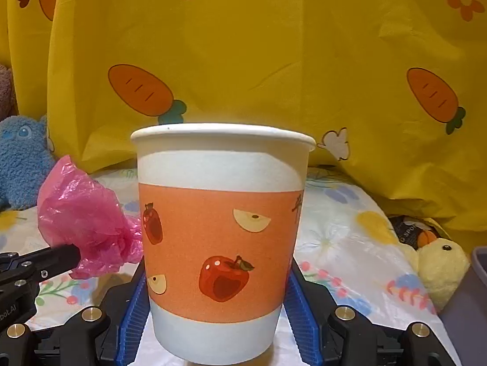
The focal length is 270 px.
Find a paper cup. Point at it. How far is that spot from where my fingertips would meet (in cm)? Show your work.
Where the fingertips would meet: at (218, 271), depth ≈ 12.9 cm
Paper cup: at (221, 191), depth ≈ 7.3 cm
Forward = object depth − fingertip depth = 7.3 − 12.9 = -5.6 cm
Right of the fingertips ≈ 0.1 cm
Down from the fingertips ≈ -3.8 cm
Distance = √(forward² + right² + down²) = √((-5.6)² + 0.1² + (-3.8)²) = 6.8 cm
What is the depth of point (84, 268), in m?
0.176
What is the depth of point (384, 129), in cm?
41.4
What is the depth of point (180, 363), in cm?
20.0
